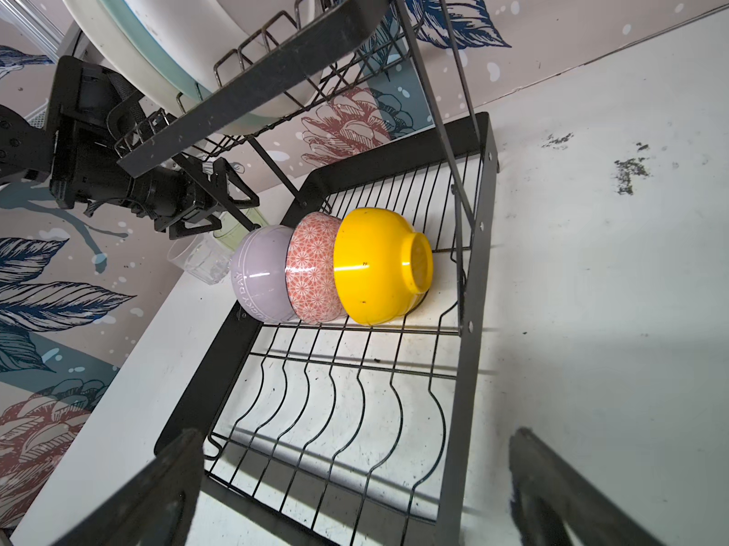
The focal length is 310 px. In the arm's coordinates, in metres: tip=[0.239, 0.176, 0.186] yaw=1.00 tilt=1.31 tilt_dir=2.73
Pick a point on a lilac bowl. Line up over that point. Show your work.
Lilac bowl: at (259, 255)
Spot straight below the gripper: (492, 525)
Error right in the picture ≈ -0.149 m
Error up in the picture ≈ 0.218 m
Picture right, in the arm's axes = (cos(yaw), sin(yaw)) = (cos(1.00), sin(1.00)) = (0.540, 0.841)
Picture up, in the arm's axes = (-sin(yaw), cos(yaw)) = (-0.841, 0.540)
Move = error right × picture right + error up × picture up = -0.149 × (0.540, 0.841) + 0.218 × (-0.841, 0.540) = (-0.264, -0.008) m
Target = tip + move = (0.239, 0.176) + (-0.264, -0.008) = (-0.025, 0.168) m
Length of the move = √((-0.264)² + (-0.008)²) = 0.264 m
Lined up before moving (within 0.02 m)? 0.264 ≥ 0.02, so no
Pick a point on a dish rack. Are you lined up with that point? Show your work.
Dish rack: at (332, 410)
Spot straight below the gripper: (492, 525)
Error right in the picture ≈ -0.113 m
Error up in the picture ≈ 0.087 m
Picture right, in the arm's axes = (cos(yaw), sin(yaw)) = (cos(1.00), sin(1.00)) = (0.540, 0.841)
Picture up, in the arm's axes = (-sin(yaw), cos(yaw)) = (-0.841, 0.540)
Move = error right × picture right + error up × picture up = -0.113 × (0.540, 0.841) + 0.087 × (-0.841, 0.540) = (-0.134, -0.048) m
Target = tip + move = (0.239, 0.176) + (-0.134, -0.048) = (0.105, 0.128) m
Length of the move = √((-0.134)² + (-0.048)²) = 0.142 m
Lined up (within 0.02 m)? 0.142 ≥ 0.02, so no
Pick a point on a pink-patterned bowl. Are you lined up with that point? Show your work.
Pink-patterned bowl: at (311, 287)
Spot straight below the gripper: (492, 525)
Error right in the picture ≈ -0.091 m
Error up in the picture ≈ 0.164 m
Picture right, in the arm's axes = (cos(yaw), sin(yaw)) = (cos(1.00), sin(1.00)) = (0.540, 0.841)
Picture up, in the arm's axes = (-sin(yaw), cos(yaw)) = (-0.841, 0.540)
Move = error right × picture right + error up × picture up = -0.091 × (0.540, 0.841) + 0.164 × (-0.841, 0.540) = (-0.187, 0.012) m
Target = tip + move = (0.239, 0.176) + (-0.187, 0.012) = (0.052, 0.188) m
Length of the move = √((-0.187)² + 0.012²) = 0.187 m
Lined up (within 0.02 m)? 0.187 ≥ 0.02, so no
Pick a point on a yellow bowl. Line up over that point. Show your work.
Yellow bowl: at (384, 268)
Spot straight below the gripper: (492, 525)
Error right in the picture ≈ -0.017 m
Error up in the picture ≈ 0.150 m
Picture right, in the arm's axes = (cos(yaw), sin(yaw)) = (cos(1.00), sin(1.00)) = (0.540, 0.841)
Picture up, in the arm's axes = (-sin(yaw), cos(yaw)) = (-0.841, 0.540)
Move = error right × picture right + error up × picture up = -0.017 × (0.540, 0.841) + 0.150 × (-0.841, 0.540) = (-0.135, 0.067) m
Target = tip + move = (0.239, 0.176) + (-0.135, 0.067) = (0.104, 0.243) m
Length of the move = √((-0.135)² + 0.067²) = 0.151 m
Lined up before moving (within 0.02 m)? 0.151 ≥ 0.02, so no
